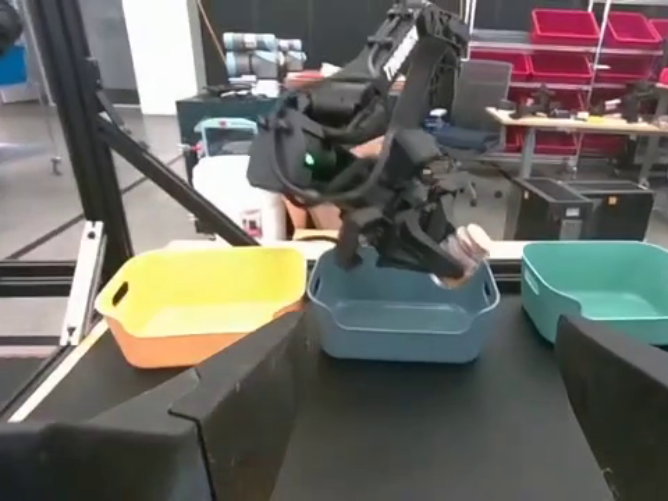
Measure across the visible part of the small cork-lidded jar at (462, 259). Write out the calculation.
Physical size ≈ 4.2 cm
Opposite edges: (443, 240), (474, 271)
Apparent size = √((474 - 443)² + (271 - 240)²) = 44 px
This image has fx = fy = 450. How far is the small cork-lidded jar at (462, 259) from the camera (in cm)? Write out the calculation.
Distance from the camera = focal length × physical size / apparent size = 450 × 4.2 / 44 = 43.0 cm
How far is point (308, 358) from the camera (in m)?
0.493
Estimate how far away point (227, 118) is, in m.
2.416
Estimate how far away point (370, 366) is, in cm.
48.4
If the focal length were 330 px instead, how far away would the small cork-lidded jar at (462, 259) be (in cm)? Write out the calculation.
Distance from the camera = focal length × physical size / apparent size = 330 × 4.2 / 44 = 31.5 cm
